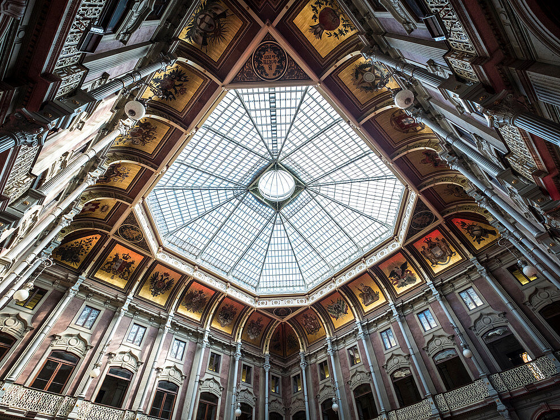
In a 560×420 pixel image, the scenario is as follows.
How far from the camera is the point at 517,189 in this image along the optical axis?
9084 millimetres

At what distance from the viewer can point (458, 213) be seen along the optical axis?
64.5 feet

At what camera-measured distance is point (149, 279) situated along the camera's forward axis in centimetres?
2272

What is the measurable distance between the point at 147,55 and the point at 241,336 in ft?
71.8

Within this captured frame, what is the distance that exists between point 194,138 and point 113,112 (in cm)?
837

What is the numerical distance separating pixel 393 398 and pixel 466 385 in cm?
463

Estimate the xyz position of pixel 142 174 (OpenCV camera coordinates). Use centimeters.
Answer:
(-833, -215, 1860)

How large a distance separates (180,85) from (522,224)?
1607 centimetres

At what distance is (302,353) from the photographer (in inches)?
1011

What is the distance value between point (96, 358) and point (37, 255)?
7.68 meters

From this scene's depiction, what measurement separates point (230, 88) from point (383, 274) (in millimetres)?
17151

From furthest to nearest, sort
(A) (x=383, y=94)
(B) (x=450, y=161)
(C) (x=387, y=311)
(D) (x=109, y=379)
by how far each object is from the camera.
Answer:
(C) (x=387, y=311) → (D) (x=109, y=379) → (A) (x=383, y=94) → (B) (x=450, y=161)

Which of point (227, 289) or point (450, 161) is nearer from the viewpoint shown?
point (450, 161)

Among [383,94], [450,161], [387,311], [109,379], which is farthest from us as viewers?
[387,311]

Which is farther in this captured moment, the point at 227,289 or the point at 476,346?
the point at 227,289

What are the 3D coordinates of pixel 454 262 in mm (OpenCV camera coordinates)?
(11837, 3584, 20351)

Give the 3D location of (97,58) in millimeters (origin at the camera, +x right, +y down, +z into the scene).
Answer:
(-4893, -4068, 8244)

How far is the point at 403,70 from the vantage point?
1073 cm

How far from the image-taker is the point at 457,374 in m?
17.0

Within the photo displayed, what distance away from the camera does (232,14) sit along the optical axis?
13073 millimetres

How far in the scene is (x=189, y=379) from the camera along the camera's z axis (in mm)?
21016

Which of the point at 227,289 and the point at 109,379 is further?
the point at 227,289

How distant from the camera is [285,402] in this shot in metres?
24.5
